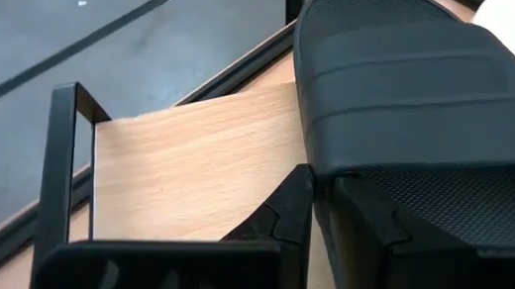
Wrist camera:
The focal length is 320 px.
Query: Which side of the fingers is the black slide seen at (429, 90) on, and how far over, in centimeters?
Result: right by 4cm
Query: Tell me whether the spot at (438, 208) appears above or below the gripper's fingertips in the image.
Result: below
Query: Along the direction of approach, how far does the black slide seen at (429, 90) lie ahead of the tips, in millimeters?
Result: 16mm
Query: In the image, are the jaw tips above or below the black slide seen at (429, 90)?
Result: below
